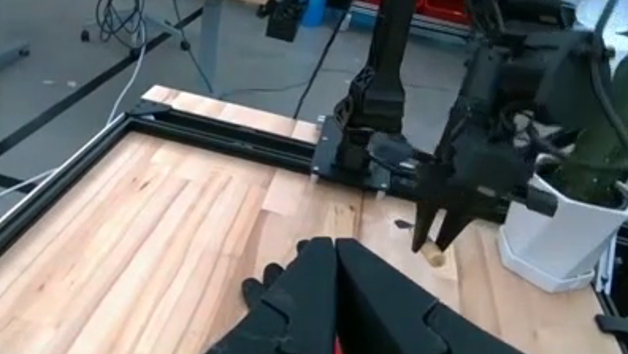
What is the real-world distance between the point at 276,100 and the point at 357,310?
9.924 feet

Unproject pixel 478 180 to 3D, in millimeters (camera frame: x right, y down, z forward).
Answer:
(139, 3, 442)

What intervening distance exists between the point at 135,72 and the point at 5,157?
3.577ft

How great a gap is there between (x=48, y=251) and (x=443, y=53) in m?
4.36

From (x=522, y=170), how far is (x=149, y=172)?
0.52m

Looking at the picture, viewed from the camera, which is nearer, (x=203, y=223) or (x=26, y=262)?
(x=26, y=262)

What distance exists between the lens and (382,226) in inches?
29.34

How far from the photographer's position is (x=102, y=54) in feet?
10.33

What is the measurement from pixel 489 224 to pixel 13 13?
3.71m

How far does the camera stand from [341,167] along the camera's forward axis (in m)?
0.81

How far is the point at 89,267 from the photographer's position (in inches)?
22.28

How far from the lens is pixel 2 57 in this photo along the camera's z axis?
2.77 meters

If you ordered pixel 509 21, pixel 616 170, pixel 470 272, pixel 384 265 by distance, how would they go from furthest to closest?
pixel 470 272 > pixel 616 170 > pixel 509 21 > pixel 384 265

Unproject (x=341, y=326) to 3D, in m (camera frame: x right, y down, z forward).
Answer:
(0.005, 0.026, 0.090)

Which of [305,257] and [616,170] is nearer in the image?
[305,257]

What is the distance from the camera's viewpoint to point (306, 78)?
344.9 cm

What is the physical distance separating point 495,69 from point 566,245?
0.31m

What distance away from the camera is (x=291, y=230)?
0.69 meters

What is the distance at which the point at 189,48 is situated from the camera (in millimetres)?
3387

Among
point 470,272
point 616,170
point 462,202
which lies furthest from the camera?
point 470,272

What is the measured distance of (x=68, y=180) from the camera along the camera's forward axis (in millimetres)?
674

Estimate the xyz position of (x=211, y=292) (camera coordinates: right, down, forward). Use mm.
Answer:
(-115, 130, 572)

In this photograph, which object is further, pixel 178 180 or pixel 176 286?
pixel 178 180
